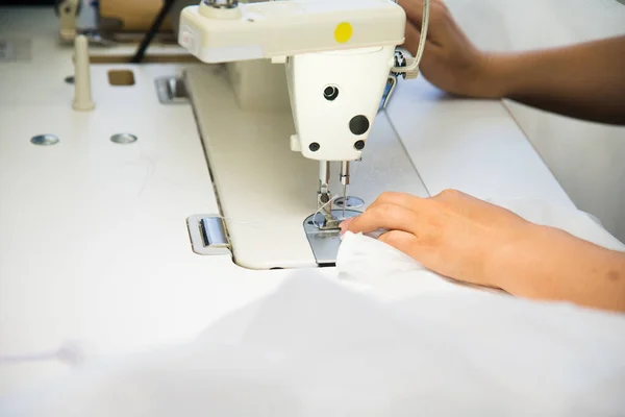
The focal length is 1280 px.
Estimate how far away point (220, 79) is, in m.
1.646
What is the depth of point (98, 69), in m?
1.697
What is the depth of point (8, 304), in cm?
115.0
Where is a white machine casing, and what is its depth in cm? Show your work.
Position in the image: (344, 107)
Endpoints: (305, 156), (363, 48)
Size in pixels = √((363 − 305)² + (156 − 48)²) = 123 px
Actual size ≈ 11.5 cm
Distance from the camera = focal length × actual size ÷ size in pixels = 1280 × 11.5 ÷ 123 = 119.7 cm
